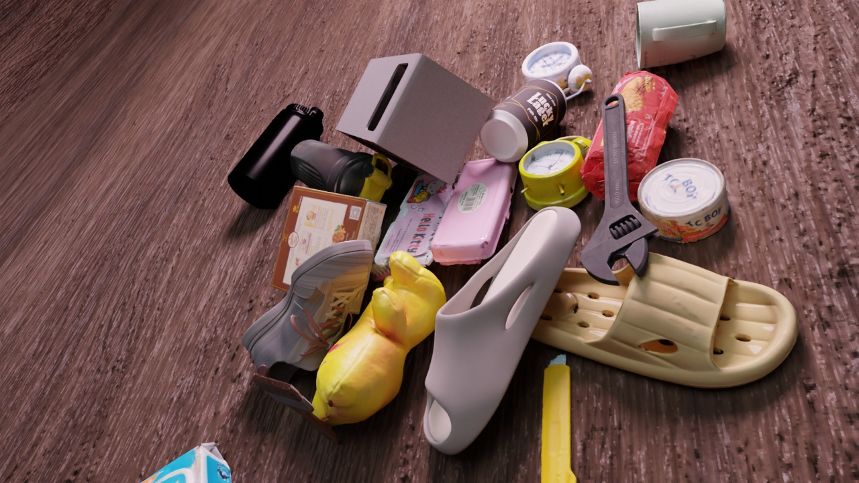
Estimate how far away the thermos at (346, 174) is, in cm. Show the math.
Edges: (290, 159), (391, 181)
Real span parallel to the image plane ≈ 15.6 cm
Span in the image = √((391 − 290)² + (181 − 159)²) = 103 px
Focal length ≈ 620 px
Depth = focal length × real span ÷ span in the image = 620 × 15.6 ÷ 103 = 93.9 cm
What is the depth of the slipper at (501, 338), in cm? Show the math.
Edges: (554, 206), (439, 451)
Real span parallel to the image plane ≈ 26.1 cm
Span in the image = √((554 − 439)² + (451 − 206)²) = 271 px
Depth = focal length × real span ÷ span in the image = 620 × 26.1 ÷ 271 = 59.7 cm
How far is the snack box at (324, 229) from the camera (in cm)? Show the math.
Edges: (309, 188), (286, 291)
Real span parallel to the image plane ≈ 13.8 cm
Span in the image = √((309 − 286)² + (291 − 188)²) = 106 px
Depth = focal length × real span ÷ span in the image = 620 × 13.8 ÷ 106 = 80.7 cm
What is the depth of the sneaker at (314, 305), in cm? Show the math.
Edges: (368, 241), (265, 369)
Real span parallel to the image plane ≈ 18.6 cm
Span in the image = √((368 − 265)² + (369 − 241)²) = 164 px
Depth = focal length × real span ÷ span in the image = 620 × 18.6 ÷ 164 = 70.3 cm
